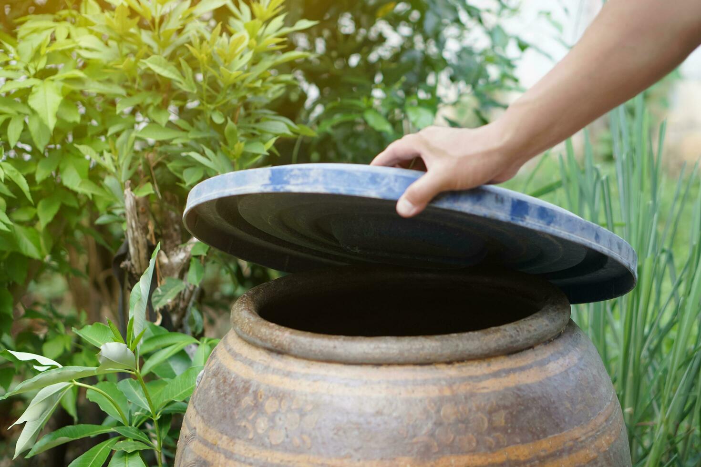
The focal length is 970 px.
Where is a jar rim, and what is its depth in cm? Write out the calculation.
Pixel: (402, 344)
Endpoints: (231, 322), (568, 316)
Apparent size = sqrt((568 - 231)**2 + (322 - 316)**2) = 337 px
Physical size ~ 36.0 cm
Depth = focal length * physical size / apparent size = 970 * 36.0 / 337 = 103.6 cm
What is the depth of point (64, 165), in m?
1.39
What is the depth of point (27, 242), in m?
1.39
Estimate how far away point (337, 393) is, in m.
0.98
